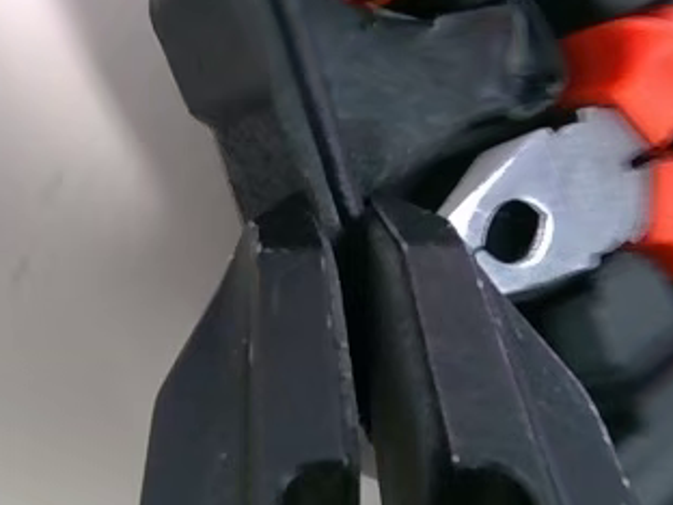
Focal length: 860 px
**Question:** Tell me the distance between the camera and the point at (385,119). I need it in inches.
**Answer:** 4.0 inches

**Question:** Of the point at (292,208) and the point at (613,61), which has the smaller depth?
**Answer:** the point at (292,208)

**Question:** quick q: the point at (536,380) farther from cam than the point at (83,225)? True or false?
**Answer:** false

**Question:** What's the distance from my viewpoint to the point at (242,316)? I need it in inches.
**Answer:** 2.9 inches

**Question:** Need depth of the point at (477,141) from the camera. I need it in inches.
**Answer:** 4.4 inches

